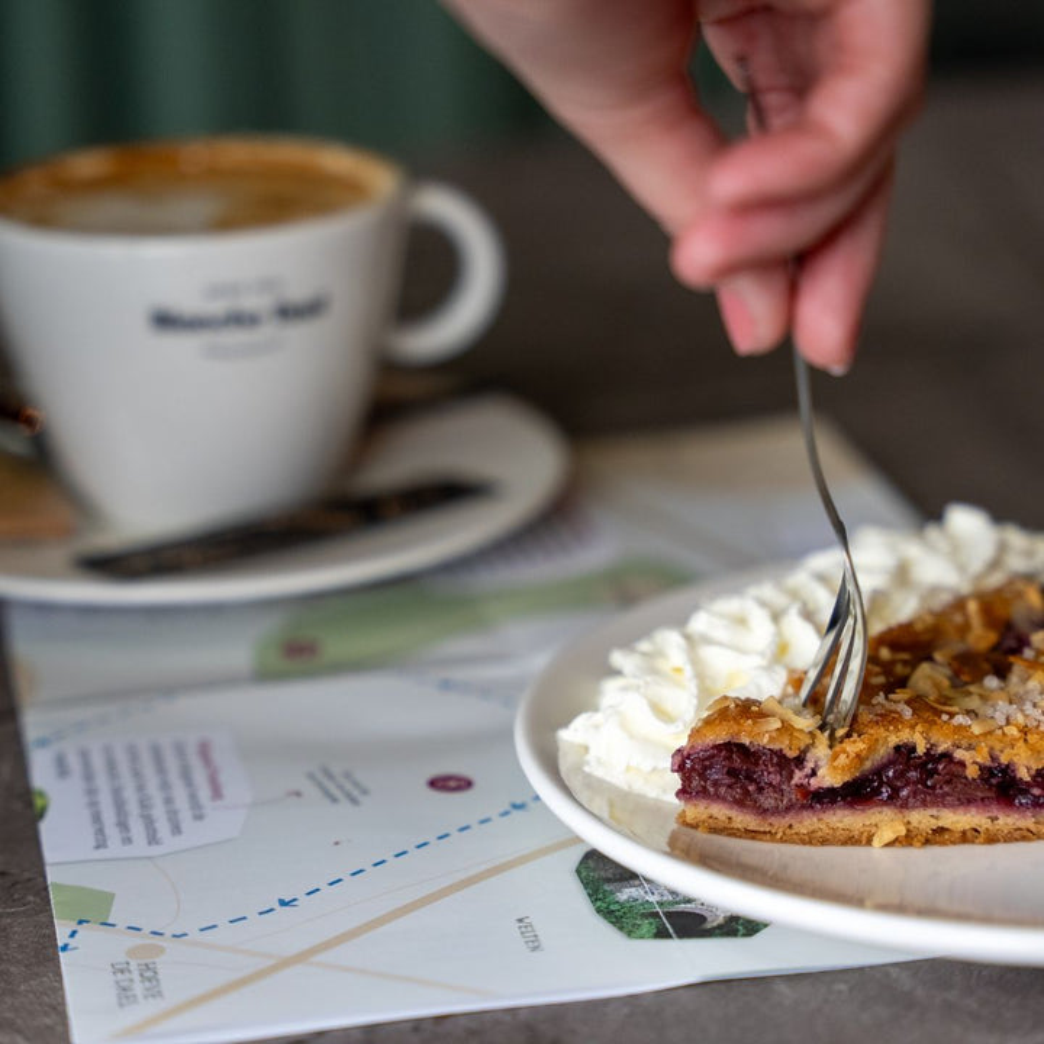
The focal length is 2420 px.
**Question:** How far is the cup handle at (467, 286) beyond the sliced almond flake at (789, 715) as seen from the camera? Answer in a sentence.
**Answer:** Measured from the camera, the cup handle at (467, 286) sits behind the sliced almond flake at (789, 715) by 8.8 in.

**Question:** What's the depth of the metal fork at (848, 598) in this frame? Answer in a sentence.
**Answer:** From the lens, the metal fork at (848, 598) is about 17.6 in away.

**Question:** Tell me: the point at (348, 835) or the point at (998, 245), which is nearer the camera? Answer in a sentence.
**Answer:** Of the point at (998, 245) and the point at (348, 835), the one nearer the lens is the point at (348, 835).

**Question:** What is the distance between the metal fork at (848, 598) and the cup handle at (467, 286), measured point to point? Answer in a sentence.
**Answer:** The actual distance between the metal fork at (848, 598) and the cup handle at (467, 286) is close to 9.5 in.

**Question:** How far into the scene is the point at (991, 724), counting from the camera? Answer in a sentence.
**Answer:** The picture puts the point at (991, 724) at a depth of 17.2 in.

